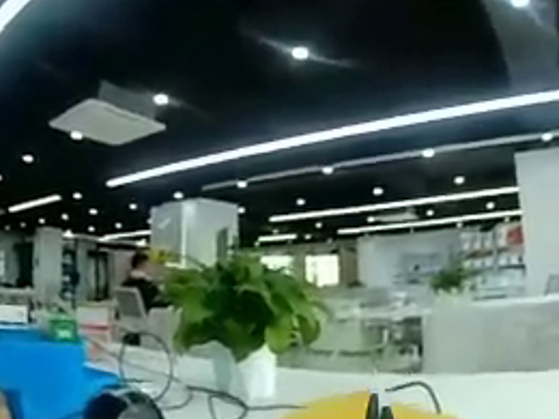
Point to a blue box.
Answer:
(31, 370)

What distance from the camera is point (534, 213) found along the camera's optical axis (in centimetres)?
425.2

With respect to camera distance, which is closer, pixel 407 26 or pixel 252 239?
pixel 407 26

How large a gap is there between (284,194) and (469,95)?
2393mm

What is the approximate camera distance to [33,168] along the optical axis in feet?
18.13

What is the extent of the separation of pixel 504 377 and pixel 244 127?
13.281ft

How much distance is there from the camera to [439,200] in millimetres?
4705

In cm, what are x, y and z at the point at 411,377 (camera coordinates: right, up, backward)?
(30.2, -41.3, -102.4)

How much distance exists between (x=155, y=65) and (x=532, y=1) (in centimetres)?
302.2

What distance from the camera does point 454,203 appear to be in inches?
183.64

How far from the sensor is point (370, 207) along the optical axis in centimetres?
491.0

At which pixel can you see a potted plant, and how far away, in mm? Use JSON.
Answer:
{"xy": [237, 301], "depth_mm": 893}

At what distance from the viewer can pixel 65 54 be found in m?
3.47

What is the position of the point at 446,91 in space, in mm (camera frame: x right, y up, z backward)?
(1483, 1077, -3828)

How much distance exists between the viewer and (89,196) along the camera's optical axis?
5.81 m

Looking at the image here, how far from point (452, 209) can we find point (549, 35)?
2262mm

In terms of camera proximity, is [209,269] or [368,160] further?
[368,160]

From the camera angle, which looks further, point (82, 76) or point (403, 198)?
point (403, 198)

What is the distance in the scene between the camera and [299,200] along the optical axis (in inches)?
206.68
